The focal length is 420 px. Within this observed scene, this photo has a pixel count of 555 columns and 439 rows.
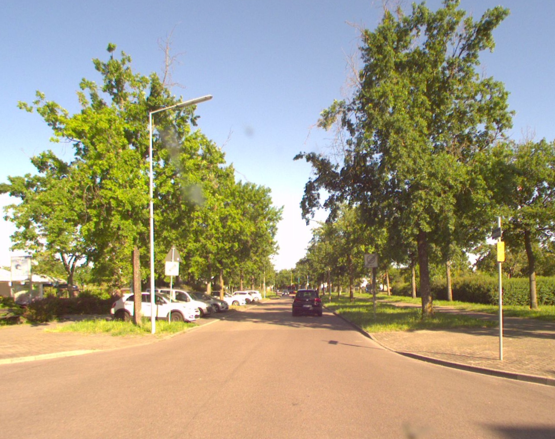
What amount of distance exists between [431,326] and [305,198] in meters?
7.85

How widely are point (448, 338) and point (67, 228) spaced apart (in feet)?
42.5

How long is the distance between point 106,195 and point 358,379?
508 inches

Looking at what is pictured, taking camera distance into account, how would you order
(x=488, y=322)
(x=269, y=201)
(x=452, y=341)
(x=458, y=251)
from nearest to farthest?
(x=452, y=341)
(x=488, y=322)
(x=458, y=251)
(x=269, y=201)

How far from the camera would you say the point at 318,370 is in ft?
25.5

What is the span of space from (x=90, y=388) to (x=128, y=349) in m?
5.77

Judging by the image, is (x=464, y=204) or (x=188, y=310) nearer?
(x=464, y=204)

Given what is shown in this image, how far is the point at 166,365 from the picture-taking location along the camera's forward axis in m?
8.90

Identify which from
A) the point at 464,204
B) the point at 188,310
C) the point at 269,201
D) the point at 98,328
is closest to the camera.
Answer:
the point at 464,204

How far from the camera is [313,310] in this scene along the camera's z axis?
23962mm

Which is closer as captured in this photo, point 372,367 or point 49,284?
point 372,367

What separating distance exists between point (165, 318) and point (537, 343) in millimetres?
15839

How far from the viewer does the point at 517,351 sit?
8.93 meters

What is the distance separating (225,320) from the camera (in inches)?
915

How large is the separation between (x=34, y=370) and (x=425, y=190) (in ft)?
39.2

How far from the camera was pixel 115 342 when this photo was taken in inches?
549

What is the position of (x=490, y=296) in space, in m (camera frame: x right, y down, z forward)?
(16.36, 5.70, 30.28)

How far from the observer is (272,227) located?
3262 cm

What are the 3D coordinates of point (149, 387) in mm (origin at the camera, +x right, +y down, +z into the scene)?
(-2110, 2753, 6821)

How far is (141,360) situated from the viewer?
9898 millimetres

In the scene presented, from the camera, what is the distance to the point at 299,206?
19.2 meters

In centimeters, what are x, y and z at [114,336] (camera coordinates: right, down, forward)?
(-580, 417, 1511)
